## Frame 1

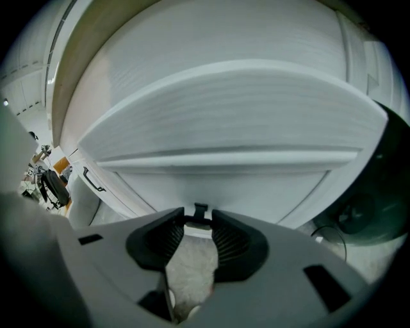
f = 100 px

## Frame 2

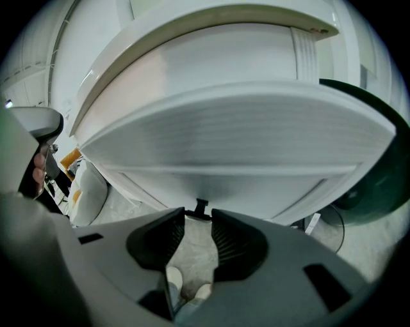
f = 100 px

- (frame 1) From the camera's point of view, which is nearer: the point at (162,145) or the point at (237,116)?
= point at (237,116)
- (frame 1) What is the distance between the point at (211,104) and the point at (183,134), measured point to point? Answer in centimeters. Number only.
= 3.5
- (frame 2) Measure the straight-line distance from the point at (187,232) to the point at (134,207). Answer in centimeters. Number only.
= 54.3
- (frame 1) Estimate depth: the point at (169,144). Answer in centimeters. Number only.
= 9.2
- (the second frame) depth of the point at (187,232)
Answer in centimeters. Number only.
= 55.0
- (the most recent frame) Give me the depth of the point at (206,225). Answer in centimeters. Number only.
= 56.3
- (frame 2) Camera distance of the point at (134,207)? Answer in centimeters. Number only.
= 72.7
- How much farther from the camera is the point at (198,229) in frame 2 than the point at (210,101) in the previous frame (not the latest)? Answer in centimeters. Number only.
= 49.1
